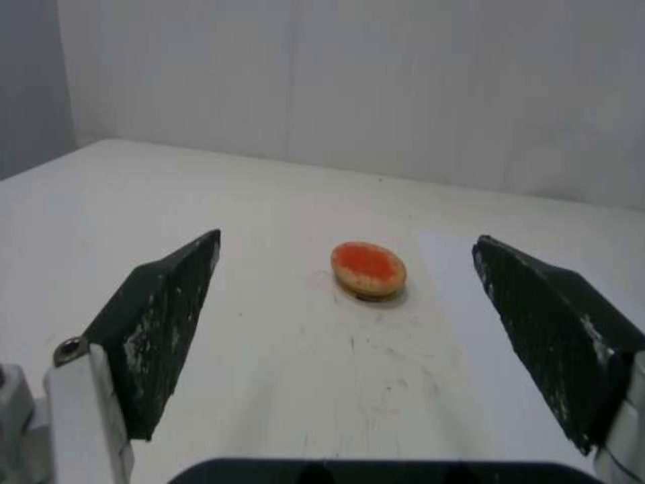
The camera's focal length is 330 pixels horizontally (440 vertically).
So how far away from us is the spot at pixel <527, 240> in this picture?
45 cm.
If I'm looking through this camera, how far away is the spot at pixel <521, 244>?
45 cm.
